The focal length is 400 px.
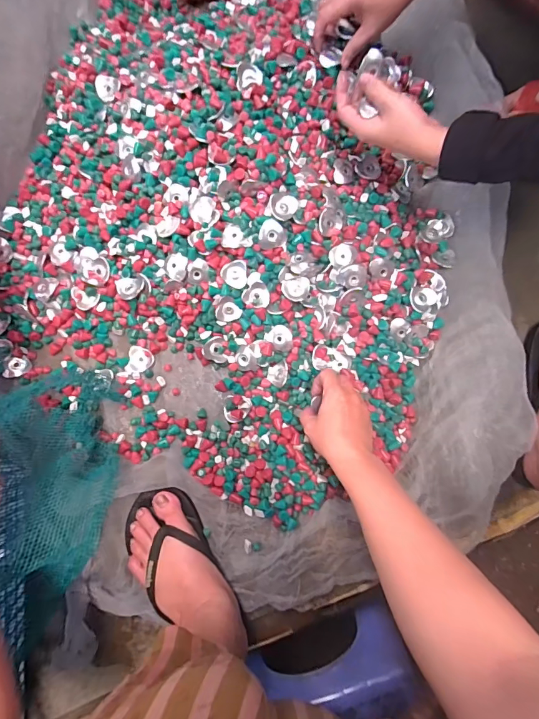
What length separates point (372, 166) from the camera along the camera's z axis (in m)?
0.550

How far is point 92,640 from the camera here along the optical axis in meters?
0.480

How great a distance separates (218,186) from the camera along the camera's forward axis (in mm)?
515

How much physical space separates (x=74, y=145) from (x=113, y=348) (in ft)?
0.948

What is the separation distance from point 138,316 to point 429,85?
1.752 ft

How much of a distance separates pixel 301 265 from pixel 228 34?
0.356 metres

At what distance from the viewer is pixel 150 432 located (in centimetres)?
53.6

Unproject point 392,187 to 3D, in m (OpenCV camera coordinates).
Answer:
(0.171, -0.240, 0.561)

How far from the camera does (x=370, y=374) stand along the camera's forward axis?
0.558m

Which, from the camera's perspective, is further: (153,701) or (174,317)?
(174,317)

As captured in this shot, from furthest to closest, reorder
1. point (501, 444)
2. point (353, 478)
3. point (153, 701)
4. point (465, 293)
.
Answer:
point (465, 293), point (501, 444), point (353, 478), point (153, 701)

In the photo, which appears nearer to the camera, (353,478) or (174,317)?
(353,478)

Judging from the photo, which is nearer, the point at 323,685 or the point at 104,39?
the point at 323,685

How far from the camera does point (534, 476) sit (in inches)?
20.03

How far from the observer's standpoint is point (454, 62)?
21.74 inches

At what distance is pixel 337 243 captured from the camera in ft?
1.741

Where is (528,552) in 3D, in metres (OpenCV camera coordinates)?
(0.428, 0.320, 0.666)

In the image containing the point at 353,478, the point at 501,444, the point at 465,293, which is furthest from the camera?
the point at 465,293

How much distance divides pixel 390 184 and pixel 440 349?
0.782 ft

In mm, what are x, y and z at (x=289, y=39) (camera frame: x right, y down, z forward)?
(28, -445, 559)

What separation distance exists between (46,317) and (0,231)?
137 millimetres

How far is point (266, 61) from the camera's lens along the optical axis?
54.8 cm

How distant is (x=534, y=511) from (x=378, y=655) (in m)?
0.280
